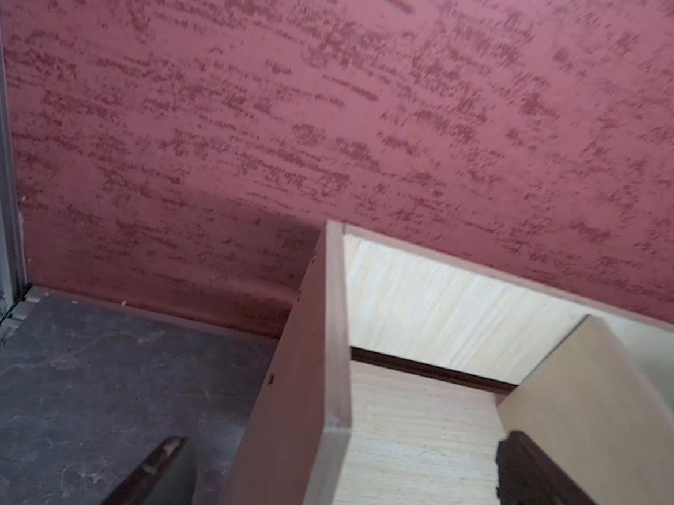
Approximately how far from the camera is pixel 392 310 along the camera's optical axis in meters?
0.264

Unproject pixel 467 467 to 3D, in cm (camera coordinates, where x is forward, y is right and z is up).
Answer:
(28.2, 9.3, -14.3)

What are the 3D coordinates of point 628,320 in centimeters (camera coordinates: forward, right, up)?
(27.7, 21.0, -4.5)

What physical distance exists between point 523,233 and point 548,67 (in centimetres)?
21.2

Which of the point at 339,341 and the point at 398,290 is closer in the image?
the point at 339,341

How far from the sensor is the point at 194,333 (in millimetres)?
581

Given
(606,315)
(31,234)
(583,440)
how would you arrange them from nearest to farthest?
(583,440) < (606,315) < (31,234)

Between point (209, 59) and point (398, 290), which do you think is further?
point (209, 59)

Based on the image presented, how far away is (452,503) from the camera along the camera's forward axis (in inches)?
10.13

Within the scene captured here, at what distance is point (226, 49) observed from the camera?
0.394m

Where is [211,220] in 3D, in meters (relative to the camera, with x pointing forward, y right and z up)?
(0.519, -0.166, 0.041)

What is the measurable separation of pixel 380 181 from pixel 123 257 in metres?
0.371

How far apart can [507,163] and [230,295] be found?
429mm

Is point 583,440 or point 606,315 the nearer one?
point 583,440

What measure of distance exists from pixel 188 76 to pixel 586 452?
0.461 m

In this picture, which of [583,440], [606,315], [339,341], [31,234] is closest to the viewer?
[339,341]

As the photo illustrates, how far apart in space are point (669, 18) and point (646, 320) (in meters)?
0.307

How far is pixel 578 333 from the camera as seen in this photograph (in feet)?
0.896

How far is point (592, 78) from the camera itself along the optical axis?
1.352ft

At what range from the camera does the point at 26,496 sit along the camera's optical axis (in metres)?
0.388

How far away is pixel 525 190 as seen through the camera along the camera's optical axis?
498mm

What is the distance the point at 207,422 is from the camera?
19.48 inches

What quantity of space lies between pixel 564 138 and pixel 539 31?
0.128 metres
